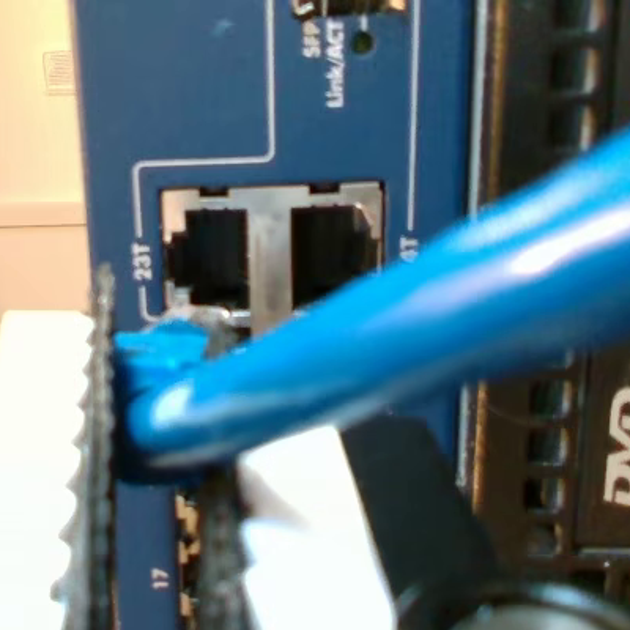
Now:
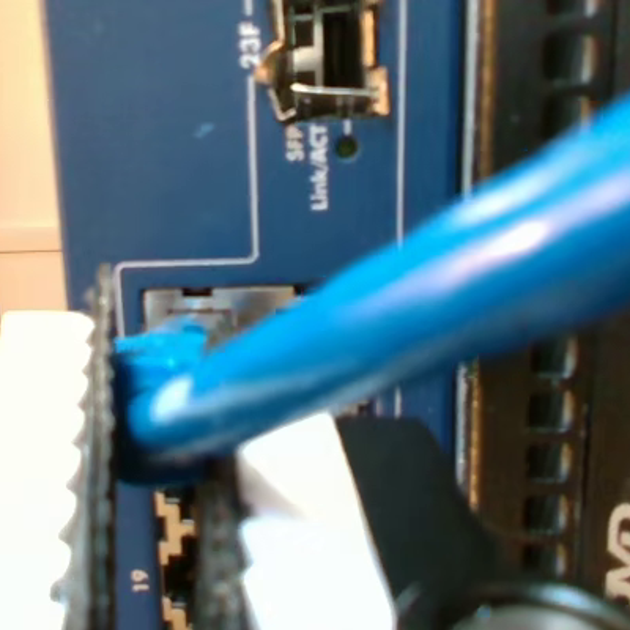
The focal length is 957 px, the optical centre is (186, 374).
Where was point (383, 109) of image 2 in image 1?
[399, 5]
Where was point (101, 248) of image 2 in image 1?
[119, 146]
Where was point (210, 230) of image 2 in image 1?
[227, 129]
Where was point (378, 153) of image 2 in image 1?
[394, 49]
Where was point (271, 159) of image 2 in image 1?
[288, 55]
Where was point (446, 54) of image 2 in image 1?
out of view
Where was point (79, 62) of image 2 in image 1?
out of view
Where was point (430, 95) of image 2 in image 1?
out of view
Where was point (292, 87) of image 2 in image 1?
out of view
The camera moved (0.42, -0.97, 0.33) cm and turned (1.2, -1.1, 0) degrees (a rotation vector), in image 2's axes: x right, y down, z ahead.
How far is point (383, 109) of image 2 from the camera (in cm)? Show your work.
Same point in image 1: (399, 5)
Lens distortion: small
Without the rotation = (399, 5) rotated by (-1.2, 1.1, 0) degrees = (417, 26)
Parallax in y = 26 - 109 = -83 px
Pixels from centre = 26 - 374 = -348 px
Depth = (focal length · move down - pixels from centre · move ahead) / parallax = (957 · (-0.97) - (-348) · 0.33) / (-83) = (-928.29 - (-114.84)) / (-83) = -813.45 / (-83) = 9.8 cm
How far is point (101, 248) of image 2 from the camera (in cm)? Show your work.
Same point in image 1: (119, 146)
Lens distortion: small
Without the rotation = (119, 146) rotated by (-1.2, 1.1, 0) degrees = (138, 167)
Parallax in y = 167 - 248 = -81 px
Pixels from centre = 167 - 374 = -207 px
Depth = (focal length · move down - pixels from centre · move ahead) / parallax = (957 · (-0.97) - (-207) · 0.33) / (-81) = (-928.29 - (-68.31)) / (-81) = -859.98 / (-81) = 10.6 cm
